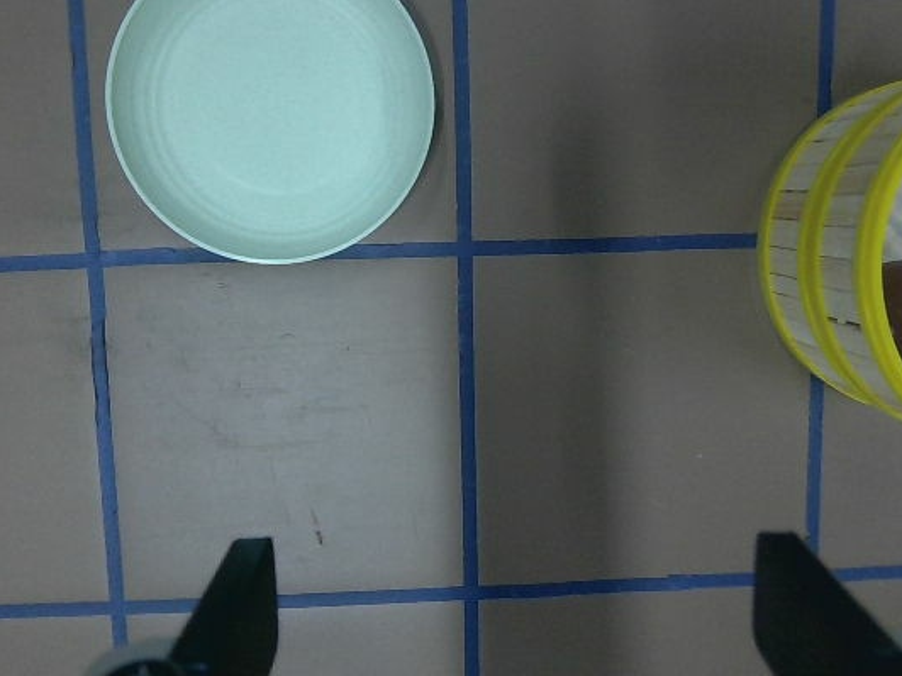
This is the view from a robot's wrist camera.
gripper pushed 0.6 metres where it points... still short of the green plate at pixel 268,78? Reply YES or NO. NO.
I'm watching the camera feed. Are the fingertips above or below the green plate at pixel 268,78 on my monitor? Below.
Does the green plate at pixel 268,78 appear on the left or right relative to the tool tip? Left.
